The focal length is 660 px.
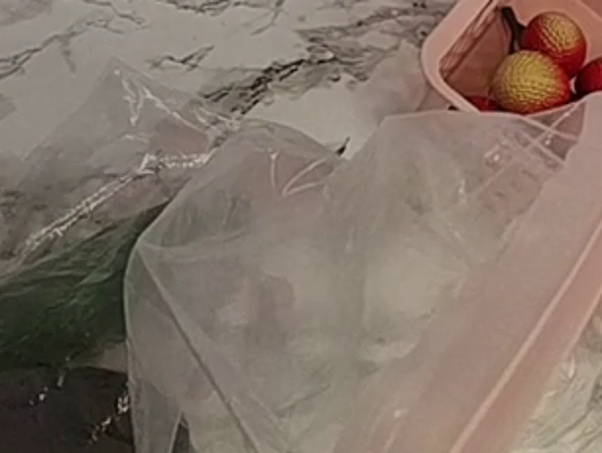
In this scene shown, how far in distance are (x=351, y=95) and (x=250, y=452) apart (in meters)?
0.194

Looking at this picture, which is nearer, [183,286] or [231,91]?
[183,286]

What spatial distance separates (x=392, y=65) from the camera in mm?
369

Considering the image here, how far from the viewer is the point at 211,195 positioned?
1.019ft

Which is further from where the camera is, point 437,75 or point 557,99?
point 557,99

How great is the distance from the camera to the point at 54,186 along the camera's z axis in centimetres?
31.3

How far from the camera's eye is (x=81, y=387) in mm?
255

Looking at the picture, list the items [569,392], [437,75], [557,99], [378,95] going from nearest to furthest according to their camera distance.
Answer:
[437,75]
[557,99]
[569,392]
[378,95]

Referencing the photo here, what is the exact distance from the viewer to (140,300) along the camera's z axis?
0.284 meters

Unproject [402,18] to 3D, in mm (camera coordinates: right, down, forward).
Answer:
(60, -124, 381)

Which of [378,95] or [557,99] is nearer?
[557,99]

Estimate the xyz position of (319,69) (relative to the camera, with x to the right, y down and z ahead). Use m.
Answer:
(0.010, -0.086, 0.360)

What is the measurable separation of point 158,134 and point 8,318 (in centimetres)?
12.0

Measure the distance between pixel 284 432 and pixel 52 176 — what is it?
0.166m

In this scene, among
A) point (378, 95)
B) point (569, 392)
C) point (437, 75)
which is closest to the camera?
point (437, 75)

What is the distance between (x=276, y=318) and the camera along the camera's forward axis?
0.980 feet

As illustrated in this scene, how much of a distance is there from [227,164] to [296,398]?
0.381ft

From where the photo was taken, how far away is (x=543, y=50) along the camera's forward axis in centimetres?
31.8

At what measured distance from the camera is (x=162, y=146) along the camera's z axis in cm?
32.9

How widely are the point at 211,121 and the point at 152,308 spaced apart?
0.349 feet

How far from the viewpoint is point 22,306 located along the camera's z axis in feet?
0.882

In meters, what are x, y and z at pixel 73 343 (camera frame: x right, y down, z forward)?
(-0.096, 0.050, 0.268)

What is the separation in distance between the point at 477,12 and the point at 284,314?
16.4 cm
